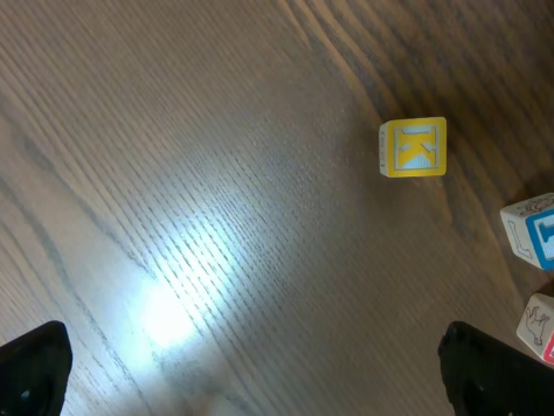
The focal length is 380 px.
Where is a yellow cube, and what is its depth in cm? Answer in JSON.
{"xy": [410, 138], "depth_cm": 19.9}
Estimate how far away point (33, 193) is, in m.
0.285
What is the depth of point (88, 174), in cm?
27.3
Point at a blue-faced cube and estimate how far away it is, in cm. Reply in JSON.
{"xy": [548, 221], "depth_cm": 19.2}
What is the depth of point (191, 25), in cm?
24.2
